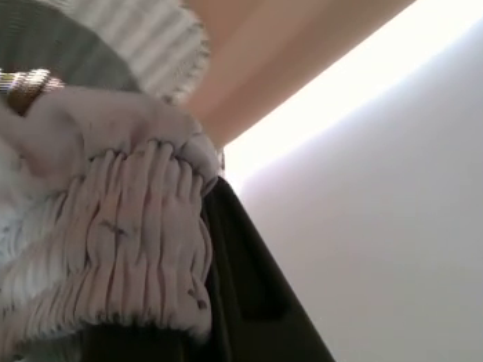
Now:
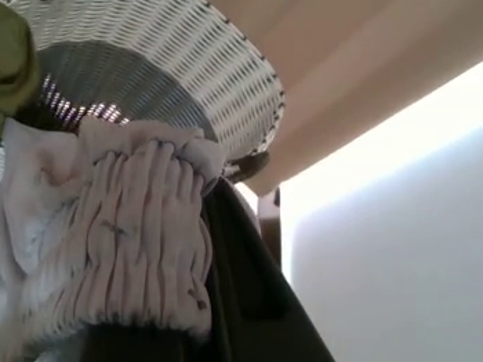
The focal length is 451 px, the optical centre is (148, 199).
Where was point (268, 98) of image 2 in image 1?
[193, 50]
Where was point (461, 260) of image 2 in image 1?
[394, 212]
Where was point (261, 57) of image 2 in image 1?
[183, 6]
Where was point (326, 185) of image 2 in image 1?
[270, 147]
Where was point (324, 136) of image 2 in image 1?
[267, 95]
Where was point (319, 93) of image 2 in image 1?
[257, 50]
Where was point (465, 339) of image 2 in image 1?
[397, 290]
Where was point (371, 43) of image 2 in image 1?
out of view
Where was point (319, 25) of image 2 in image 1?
out of view
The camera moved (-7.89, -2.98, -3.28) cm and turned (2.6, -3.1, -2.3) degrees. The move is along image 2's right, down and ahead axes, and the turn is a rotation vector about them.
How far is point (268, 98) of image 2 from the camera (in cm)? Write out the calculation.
Match in image 1: (193, 50)
Lens distortion: small
Corrected for the turn = (193, 50) rotated by (-2.6, 3.1, 2.3) degrees = (223, 74)
Parallax in x = 223 - 268 = -45 px
Pixels from centre = 223 - 148 = 75 px
Depth = (focal length × move right - pixels from centre × move ahead) / parallax = (451 × (-7.89) - 75 × (-3.28)) / (-45) = (-3558.39 - (-246)) / (-45) = -3312.39 / (-45) = 73.6 cm
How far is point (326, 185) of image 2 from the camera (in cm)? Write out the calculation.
Match in image 1: (270, 147)
Lens distortion: small
Corrected for the turn = (270, 147) rotated by (-2.6, 3.1, 2.3) degrees = (298, 172)
Parallax in x = 298 - 326 = -28 px
Pixels from centre = 298 - 148 = 150 px
Depth = (focal length × move right - pixels from centre × move ahead) / parallax = (451 × (-7.89) - 150 × (-3.28)) / (-28) = (-3558.39 - (-492)) / (-28) = -3066.39 / (-28) = 109.5 cm
